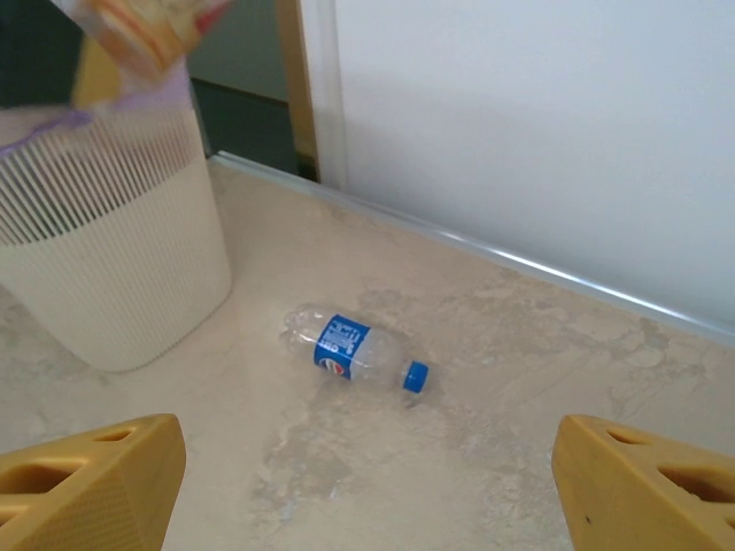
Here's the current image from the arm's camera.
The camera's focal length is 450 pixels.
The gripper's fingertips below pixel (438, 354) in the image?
Yes
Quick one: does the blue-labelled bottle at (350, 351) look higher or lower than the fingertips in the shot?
Higher
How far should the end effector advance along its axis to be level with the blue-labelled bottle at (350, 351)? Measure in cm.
Approx. 30.4 centimetres
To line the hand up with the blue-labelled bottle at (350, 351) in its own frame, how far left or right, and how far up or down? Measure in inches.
0.7 inches left, then 8.1 inches down
